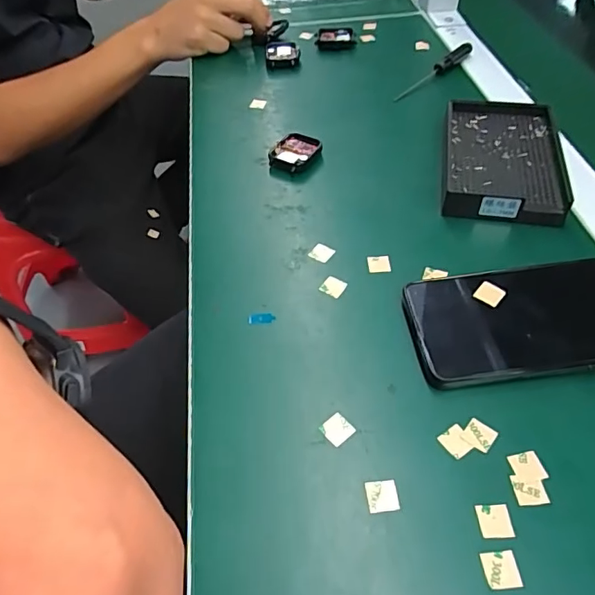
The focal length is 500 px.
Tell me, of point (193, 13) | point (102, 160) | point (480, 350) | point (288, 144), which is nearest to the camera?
point (480, 350)

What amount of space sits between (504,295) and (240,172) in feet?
0.808

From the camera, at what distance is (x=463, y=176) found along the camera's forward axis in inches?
15.94

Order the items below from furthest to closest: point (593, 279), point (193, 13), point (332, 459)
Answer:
1. point (193, 13)
2. point (593, 279)
3. point (332, 459)

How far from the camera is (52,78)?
0.599 m

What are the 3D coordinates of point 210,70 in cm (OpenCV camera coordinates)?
(-10.1, -26.5, 57.9)

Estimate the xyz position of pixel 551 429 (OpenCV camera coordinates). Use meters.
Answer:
(0.141, 0.074, 0.277)

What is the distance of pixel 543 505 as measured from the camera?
0.251 meters

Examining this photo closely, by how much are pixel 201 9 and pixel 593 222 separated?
0.456 metres

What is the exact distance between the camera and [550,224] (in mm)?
380

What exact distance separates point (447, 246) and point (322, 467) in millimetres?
196

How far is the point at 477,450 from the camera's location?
271 millimetres

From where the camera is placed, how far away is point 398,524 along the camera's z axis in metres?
0.248

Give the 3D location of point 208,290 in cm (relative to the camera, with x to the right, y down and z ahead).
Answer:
(-6.2, -0.5, 34.9)

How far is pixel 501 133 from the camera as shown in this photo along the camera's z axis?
0.434 metres

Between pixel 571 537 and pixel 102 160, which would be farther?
pixel 102 160

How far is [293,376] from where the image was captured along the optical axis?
0.997 ft

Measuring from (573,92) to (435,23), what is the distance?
29.6cm

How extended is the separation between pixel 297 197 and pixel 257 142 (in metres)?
0.091

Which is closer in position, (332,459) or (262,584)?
(262,584)

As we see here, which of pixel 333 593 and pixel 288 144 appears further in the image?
pixel 288 144

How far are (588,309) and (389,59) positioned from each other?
0.395 meters

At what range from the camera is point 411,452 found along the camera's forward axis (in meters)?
0.271
